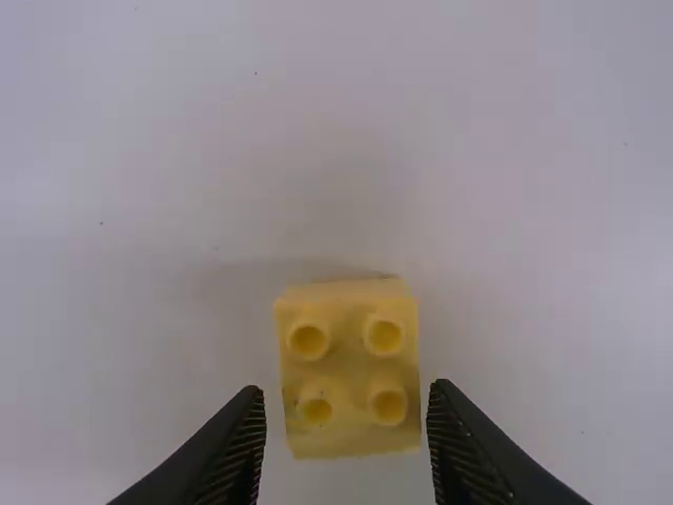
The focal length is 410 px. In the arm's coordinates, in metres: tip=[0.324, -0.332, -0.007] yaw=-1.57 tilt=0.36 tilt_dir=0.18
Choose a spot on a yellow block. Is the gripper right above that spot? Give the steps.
Yellow block: pixel (349, 368)
Going straight down, the gripper lands at: (347, 405)
Gap right in the image ≈ 0.001 m
Gap up in the image ≈ 0.011 m
Image right, in the arm's axes = (cos(yaw), sin(yaw)) = (cos(-1.57), sin(-1.57)) = (0.001, -1.000)
Image up, in the arm's axes = (-sin(yaw), cos(yaw)) = (1.000, 0.001)
Move = gap right × image right + gap up × image up = 0.001 × (0.001, -1.000) + 0.011 × (1.000, 0.001) = (0.011, -0.001) m
Target = tip + move = (0.324, -0.332) + (0.011, -0.001) = (0.335, -0.333) m
Length of the move = √(0.011² + (-0.001)²) = 0.011 m
Lined up (within 0.02 m)? 0.011 < 0.02, so yes
